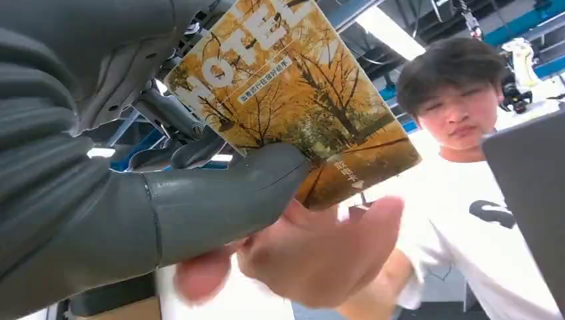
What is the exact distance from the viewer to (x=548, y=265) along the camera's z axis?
0.14 meters

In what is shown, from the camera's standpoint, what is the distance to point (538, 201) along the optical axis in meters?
0.14

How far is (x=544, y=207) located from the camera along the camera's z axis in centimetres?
13.7

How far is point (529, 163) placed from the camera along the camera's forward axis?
0.14 metres

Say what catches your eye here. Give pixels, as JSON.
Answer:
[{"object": "card", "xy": [294, 100]}]
